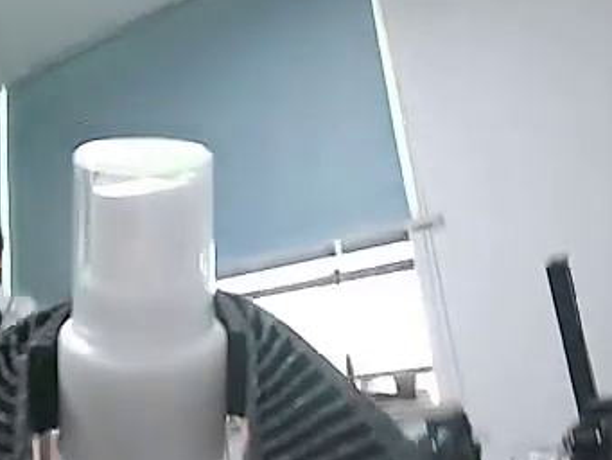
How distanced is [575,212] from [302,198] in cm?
76.5

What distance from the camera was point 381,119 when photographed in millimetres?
2269

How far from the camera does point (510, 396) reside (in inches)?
75.64

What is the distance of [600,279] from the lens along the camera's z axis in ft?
6.092

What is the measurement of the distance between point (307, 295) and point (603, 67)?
0.942 meters

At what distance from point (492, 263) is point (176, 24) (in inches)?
58.36

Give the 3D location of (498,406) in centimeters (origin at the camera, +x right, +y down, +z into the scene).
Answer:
(42.1, 39.1, 193.3)

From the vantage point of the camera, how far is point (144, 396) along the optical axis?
0.365 ft

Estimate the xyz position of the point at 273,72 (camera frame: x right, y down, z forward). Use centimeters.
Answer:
(-9.9, -49.3, 254.0)

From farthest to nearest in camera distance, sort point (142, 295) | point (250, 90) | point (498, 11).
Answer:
point (250, 90) > point (498, 11) > point (142, 295)

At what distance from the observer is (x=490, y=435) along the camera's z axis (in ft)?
6.324

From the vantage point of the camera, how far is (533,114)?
2.016m

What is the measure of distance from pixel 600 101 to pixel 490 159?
0.274 metres

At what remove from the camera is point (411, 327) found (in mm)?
2099

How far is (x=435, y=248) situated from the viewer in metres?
2.106

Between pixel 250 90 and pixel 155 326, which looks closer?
pixel 155 326

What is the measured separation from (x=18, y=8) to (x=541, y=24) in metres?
1.777

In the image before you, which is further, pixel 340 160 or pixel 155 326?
pixel 340 160

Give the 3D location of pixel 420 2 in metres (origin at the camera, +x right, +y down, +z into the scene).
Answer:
(0.313, -0.623, 2.259)

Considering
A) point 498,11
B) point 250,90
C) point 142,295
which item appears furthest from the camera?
point 250,90

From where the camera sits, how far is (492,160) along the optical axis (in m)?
2.058

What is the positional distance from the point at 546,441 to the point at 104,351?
1874mm
